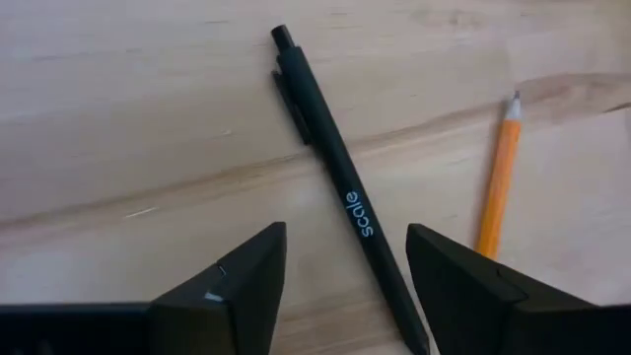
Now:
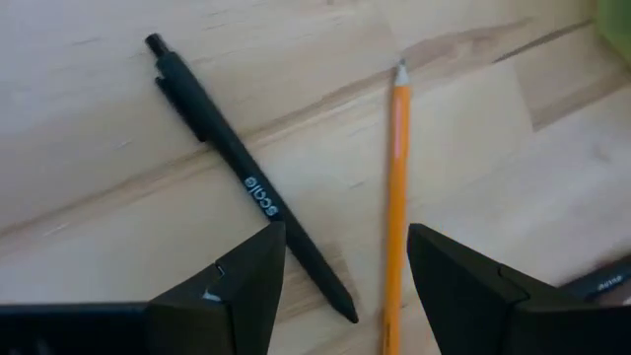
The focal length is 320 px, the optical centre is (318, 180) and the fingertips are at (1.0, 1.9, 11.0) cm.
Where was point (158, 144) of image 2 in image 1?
[262, 140]
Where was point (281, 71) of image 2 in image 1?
[395, 85]
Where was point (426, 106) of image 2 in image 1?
[531, 146]
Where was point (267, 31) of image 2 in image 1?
[390, 40]
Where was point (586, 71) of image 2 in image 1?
out of view
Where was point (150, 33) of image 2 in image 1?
[279, 24]
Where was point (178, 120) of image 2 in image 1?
[287, 118]
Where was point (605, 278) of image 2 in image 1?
out of view
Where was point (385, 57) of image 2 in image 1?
[497, 88]
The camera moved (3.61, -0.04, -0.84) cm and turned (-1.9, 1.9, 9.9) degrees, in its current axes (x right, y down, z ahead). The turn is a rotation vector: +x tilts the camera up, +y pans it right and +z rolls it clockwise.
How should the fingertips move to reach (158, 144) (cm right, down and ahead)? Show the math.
In image 1: (262, 140)
Lens distortion: small
Corrected for the turn = (262, 140) rotated by (1.9, -1.9, -9.9) degrees = (244, 140)
Parallax in x = 244 - 158 = 86 px
Pixels from centre = 244 - 318 = -74 px
Depth = (focal length * move right - pixels from centre * move ahead) / parallax = (320 * 3.61 - (-74) * (-0.84)) / 86 = (1155.2 - 62.16) / 86 = 1093.04 / 86 = 12.7 cm
Right of the camera = (x - centre x) * depth / focal length = (158 - 318) * 12.7 / 320 = -6.3 cm
Down from the camera = (y - centre y) * depth / focal length = (144 - 180) * 12.7 / 320 = -1.4 cm
Offset = (right, down, depth) - fingertips = (-6.3, -1.4, 12.7) - (1.0, 1.9, 11.0) = (-7.3, -3.3, 1.7) cm
Would the fingertips close on that exact spot? no
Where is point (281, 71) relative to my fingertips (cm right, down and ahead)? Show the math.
In image 1: (395, 85)
Lens distortion: small
Corrected for the turn = (395, 85) rotated by (1.9, -1.9, -9.9) degrees = (366, 63)
Parallax in x = 366 - 281 = 85 px
Pixels from centre = 366 - 318 = 48 px
Depth = (focal length * move right - pixels from centre * move ahead) / parallax = (320 * 3.61 - 48 * (-0.84)) / 85 = (1155.2 - (-40.32)) / 85 = 1195.52 / 85 = 14.1 cm
Right of the camera = (x - centre x) * depth / focal length = (281 - 318) * 14.1 / 320 = -1.6 cm
Down from the camera = (y - centre y) * depth / focal length = (71 - 180) * 14.1 / 320 = -4.8 cm
Offset = (right, down, depth) - fingertips = (-1.6, -4.8, 14.1) - (1.0, 1.9, 11.0) = (-2.6, -6.7, 3.1) cm
Would the fingertips close on that exact spot? no
